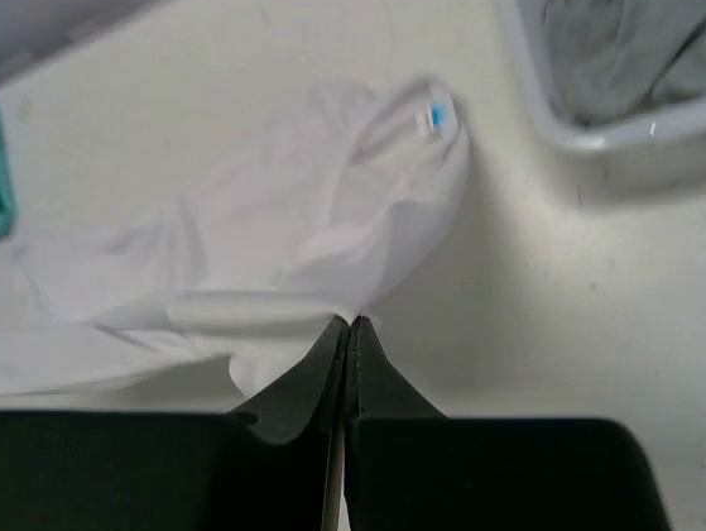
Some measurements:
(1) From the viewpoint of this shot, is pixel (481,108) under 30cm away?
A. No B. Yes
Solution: A
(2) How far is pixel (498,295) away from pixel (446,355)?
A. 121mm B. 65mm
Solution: B
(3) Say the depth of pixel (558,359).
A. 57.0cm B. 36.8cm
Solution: B
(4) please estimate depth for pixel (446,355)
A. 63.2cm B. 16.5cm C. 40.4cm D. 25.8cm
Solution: C
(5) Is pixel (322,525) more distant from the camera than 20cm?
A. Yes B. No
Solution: B
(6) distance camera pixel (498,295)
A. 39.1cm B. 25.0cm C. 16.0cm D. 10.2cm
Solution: A
